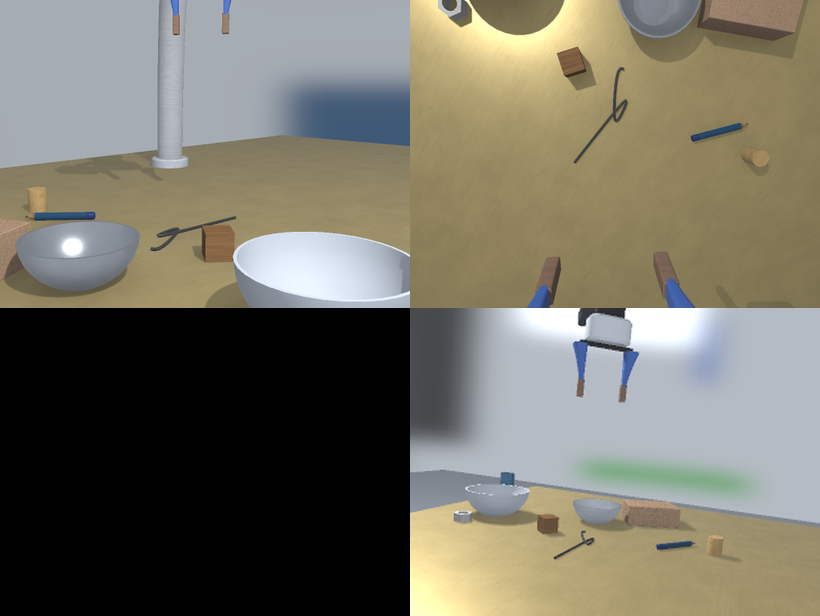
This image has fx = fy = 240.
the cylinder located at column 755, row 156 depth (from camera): 39.6cm
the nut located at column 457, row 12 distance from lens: 35.2cm
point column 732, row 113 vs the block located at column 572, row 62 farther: Point column 732, row 113
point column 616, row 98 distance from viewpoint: 40.2cm
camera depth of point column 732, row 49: 39.4cm
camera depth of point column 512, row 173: 42.0cm
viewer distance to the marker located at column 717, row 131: 40.9cm
